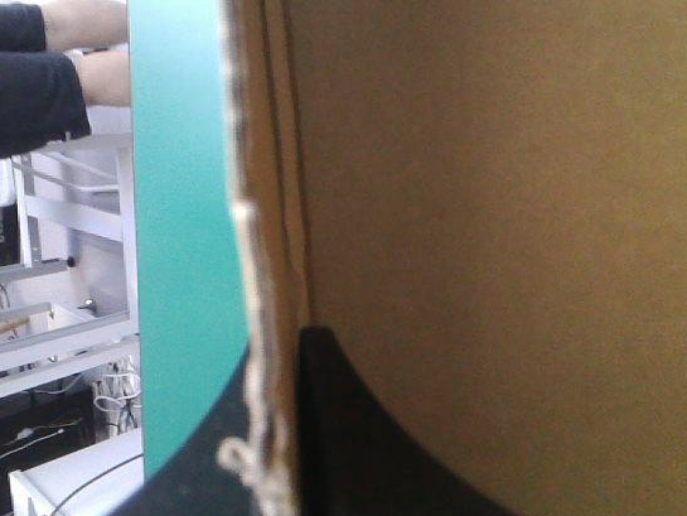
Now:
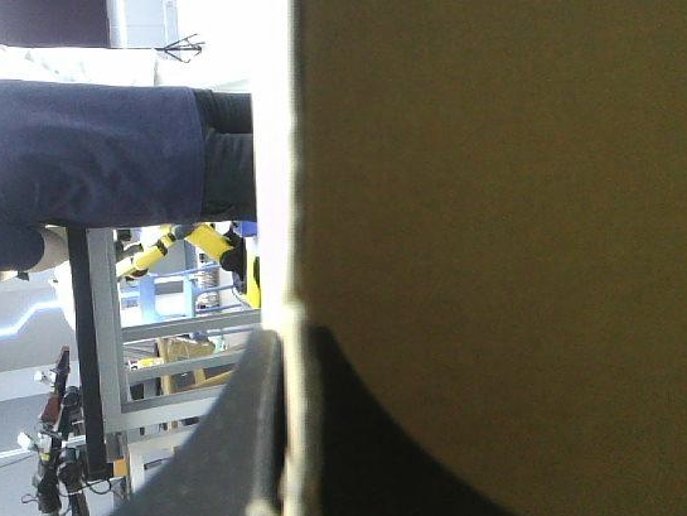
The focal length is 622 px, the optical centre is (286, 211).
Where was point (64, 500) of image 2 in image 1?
out of view
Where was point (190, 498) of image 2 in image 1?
on the gripper
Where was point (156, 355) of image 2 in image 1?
out of view
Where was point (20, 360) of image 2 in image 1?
out of view
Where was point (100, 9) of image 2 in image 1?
out of view
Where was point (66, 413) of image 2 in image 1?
out of view
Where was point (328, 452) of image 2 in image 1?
on the gripper
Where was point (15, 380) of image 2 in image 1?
out of view
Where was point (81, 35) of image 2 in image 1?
out of view
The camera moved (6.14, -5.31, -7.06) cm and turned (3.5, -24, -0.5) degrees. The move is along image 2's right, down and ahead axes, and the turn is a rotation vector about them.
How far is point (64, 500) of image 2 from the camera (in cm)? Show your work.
Match in image 1: out of view, so can't triangulate
Estimated depth: about 190.7 cm
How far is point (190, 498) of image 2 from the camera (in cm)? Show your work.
Match in image 1: it moves with the camera, so can't triangulate
Estimated depth: about 6.7 cm
